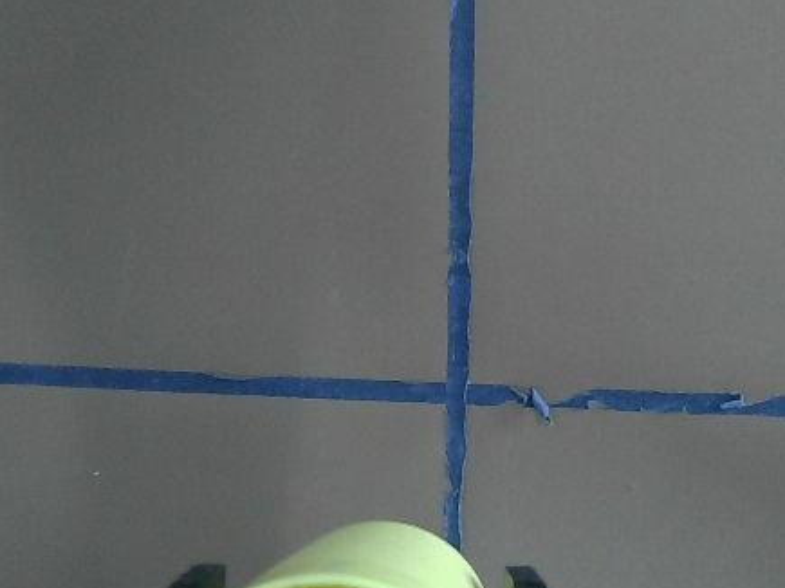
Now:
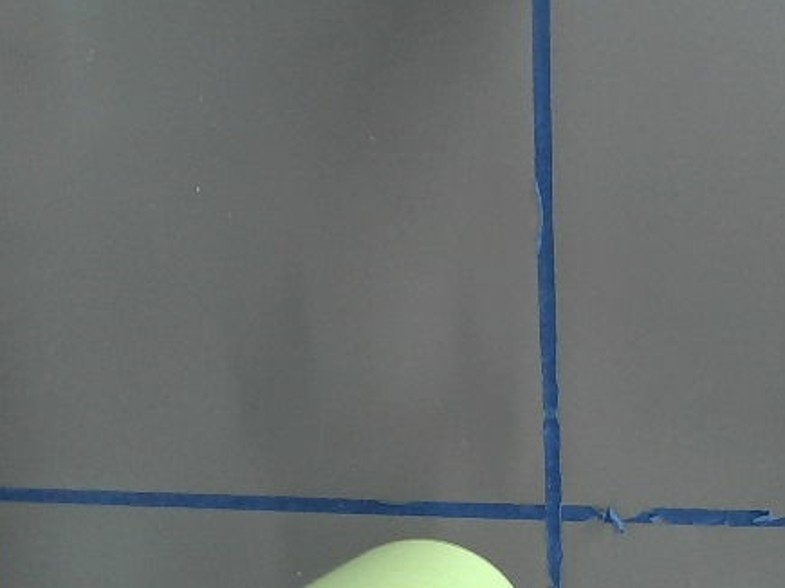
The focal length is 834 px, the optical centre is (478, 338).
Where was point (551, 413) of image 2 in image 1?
[460, 257]
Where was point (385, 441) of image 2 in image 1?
[223, 291]
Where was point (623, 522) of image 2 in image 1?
[550, 407]
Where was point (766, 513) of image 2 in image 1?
[736, 397]
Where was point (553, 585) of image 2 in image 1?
[452, 488]
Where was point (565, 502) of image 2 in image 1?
[474, 380]
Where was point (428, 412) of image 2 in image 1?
[286, 251]
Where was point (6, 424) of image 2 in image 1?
out of view
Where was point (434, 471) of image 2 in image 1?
[293, 335]
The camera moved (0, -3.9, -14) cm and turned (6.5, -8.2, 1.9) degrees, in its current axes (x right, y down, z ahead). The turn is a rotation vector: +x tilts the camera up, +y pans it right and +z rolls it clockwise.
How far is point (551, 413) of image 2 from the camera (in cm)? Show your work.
In image 1: (460, 257)
Lens distortion: small
Without the rotation = (460, 257) rotated by (-6.5, 8.2, -1.9) degrees = (579, 350)
Shift in y = 350 − 413 = -63 px
Pixels from centre = 350 − 338 = 12 px
Depth = (focal length × move down − pixels from centre × move ahead) / shift = (834 × (-3.9) − 12 × (-14)) / (-63) = (-3252.6 − (-168)) / (-63) = -3084.6 / (-63) = 49.0 cm
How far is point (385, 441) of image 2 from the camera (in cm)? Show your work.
In image 1: (223, 291)
Lens distortion: small
Without the rotation = (223, 291) rotated by (-6.5, 8.2, -1.9) degrees = (349, 392)
Shift in y = 392 − 441 = -49 px
Pixels from centre = 392 − 338 = 54 px
Depth = (focal length × move down − pixels from centre × move ahead) / shift = (834 × (-3.9) − 54 × (-14)) / (-49) = (-3252.6 − (-756)) / (-49) = -2496.6 / (-49) = 51.0 cm
